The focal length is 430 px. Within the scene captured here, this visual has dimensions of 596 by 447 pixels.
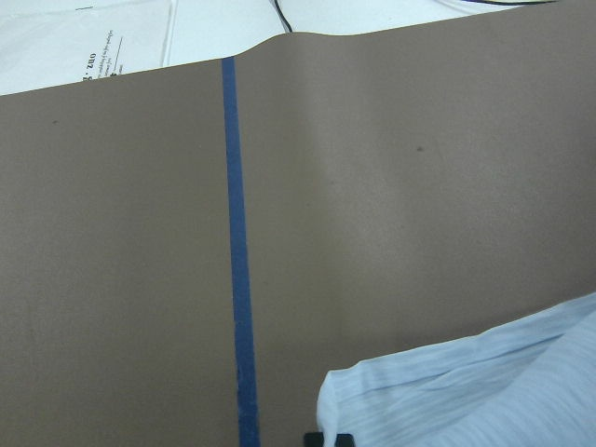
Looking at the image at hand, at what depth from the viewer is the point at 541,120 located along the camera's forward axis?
0.922 ft

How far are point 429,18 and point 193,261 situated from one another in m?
0.409

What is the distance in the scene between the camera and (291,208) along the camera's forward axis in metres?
0.269

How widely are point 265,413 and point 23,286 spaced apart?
0.556ft

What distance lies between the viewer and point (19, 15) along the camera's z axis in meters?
0.584

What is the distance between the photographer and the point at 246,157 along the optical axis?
29.2 centimetres

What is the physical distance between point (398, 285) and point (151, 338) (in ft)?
0.458

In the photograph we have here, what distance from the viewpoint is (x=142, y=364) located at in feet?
0.767

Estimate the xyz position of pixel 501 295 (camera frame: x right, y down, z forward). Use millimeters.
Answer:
(108, 37, 230)

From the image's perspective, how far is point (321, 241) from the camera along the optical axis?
25.6 centimetres

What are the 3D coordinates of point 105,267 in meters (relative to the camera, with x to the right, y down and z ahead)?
(-0.118, 0.025, 0.265)

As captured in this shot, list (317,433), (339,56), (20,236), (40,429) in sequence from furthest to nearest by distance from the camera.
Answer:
1. (339,56)
2. (20,236)
3. (40,429)
4. (317,433)

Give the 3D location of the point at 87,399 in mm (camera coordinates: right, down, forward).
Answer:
(-112, 91, 228)

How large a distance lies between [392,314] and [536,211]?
0.106m

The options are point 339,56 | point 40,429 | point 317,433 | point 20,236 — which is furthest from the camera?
point 339,56

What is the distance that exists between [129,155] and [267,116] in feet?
0.330

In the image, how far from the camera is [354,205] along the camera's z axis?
266mm

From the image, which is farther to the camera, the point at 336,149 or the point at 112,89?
the point at 112,89

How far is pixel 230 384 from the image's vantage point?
224 millimetres

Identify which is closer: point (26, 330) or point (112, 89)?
point (26, 330)

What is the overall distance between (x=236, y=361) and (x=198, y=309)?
0.123 ft

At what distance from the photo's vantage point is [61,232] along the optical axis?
0.280 m

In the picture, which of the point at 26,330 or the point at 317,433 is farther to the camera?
the point at 26,330
